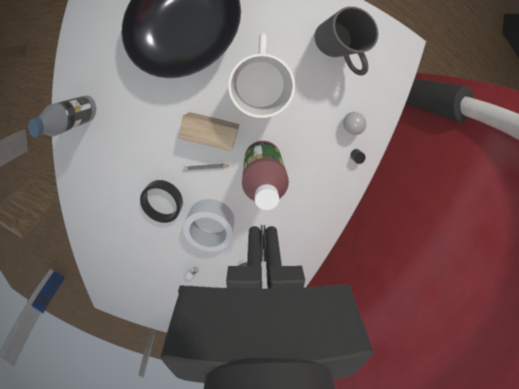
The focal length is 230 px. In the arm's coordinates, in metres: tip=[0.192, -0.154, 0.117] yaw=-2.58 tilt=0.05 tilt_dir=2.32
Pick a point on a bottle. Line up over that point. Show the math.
Bottle: pixel (264, 174)
Going straight down, the gripper lands at: (259, 172)
Offset right in the image ~ 0.008 m
Offset up in the image ~ -0.001 m
Image right, in the arm's axes = (cos(yaw), sin(yaw)) = (cos(-2.58), sin(-2.58)) = (-0.846, -0.533)
Image up, in the arm's axes = (-sin(yaw), cos(yaw)) = (0.533, -0.846)
Move = offset right * image right + offset up * image up = 0.008 * (-0.846, -0.533) + (-0.001) * (0.533, -0.846) = (-0.007, -0.003) m
New position = tip + move = (0.192, -0.154) + (-0.007, -0.003) = (0.185, -0.157) m
Length of the move = sqrt((-0.007)**2 + (-0.003)**2) = 0.008 m
Already lined up (within 0.02 m)? 0.008 < 0.02, so yes
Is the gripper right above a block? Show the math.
Block: pixel (208, 130)
Going straight down, the gripper lands at: (259, 172)
Offset right in the image ~ -0.079 m
Offset up in the image ~ 0.040 m
Image right, in the arm's axes = (cos(yaw), sin(yaw)) = (cos(-2.58), sin(-2.58)) = (-0.846, -0.533)
Image up, in the arm's axes = (-sin(yaw), cos(yaw)) = (0.533, -0.846)
Move = offset right * image right + offset up * image up = -0.079 * (-0.846, -0.533) + 0.040 * (0.533, -0.846) = (0.088, 0.008) m
New position = tip + move = (0.192, -0.154) + (0.088, 0.008) = (0.280, -0.146) m
Length of the move = sqrt(0.088**2 + 0.008**2) = 0.088 m
Lined up (within 0.02 m)? 0.088 >= 0.02, so no
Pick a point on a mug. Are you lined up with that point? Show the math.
Mug: pixel (261, 83)
Going straight down, the gripper lands at: (259, 172)
Offset right in the image ~ 0.005 m
Offset up in the image ~ 0.113 m
Image right, in the arm's axes = (cos(yaw), sin(yaw)) = (cos(-2.58), sin(-2.58)) = (-0.846, -0.533)
Image up, in the arm's axes = (-sin(yaw), cos(yaw)) = (0.533, -0.846)
Move = offset right * image right + offset up * image up = 0.005 * (-0.846, -0.533) + 0.113 * (0.533, -0.846) = (0.056, -0.098) m
New position = tip + move = (0.192, -0.154) + (0.056, -0.098) = (0.248, -0.252) m
Length of the move = sqrt(0.056**2 + (-0.098)**2) = 0.113 m
Lined up (within 0.02 m)? 0.113 >= 0.02, so no
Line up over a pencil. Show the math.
Pencil: pixel (205, 167)
Going straight down, the gripper lands at: (259, 172)
Offset right in the image ~ -0.098 m
Offset up in the image ~ -0.038 m, after correcting for the viewing angle (in raw pixels, the point is above the landing spot)
Image right, in the arm's axes = (cos(yaw), sin(yaw)) = (cos(-2.58), sin(-2.58)) = (-0.846, -0.533)
Image up, in the arm's axes = (-sin(yaw), cos(yaw)) = (0.533, -0.846)
Move = offset right * image right + offset up * image up = -0.098 * (-0.846, -0.533) + (-0.038) * (0.533, -0.846) = (0.063, 0.084) m
New position = tip + move = (0.192, -0.154) + (0.063, 0.084) = (0.255, -0.070) m
Length of the move = sqrt(0.063**2 + 0.084**2) = 0.105 m
Already lined up (within 0.02 m)? 0.105 >= 0.02, so no
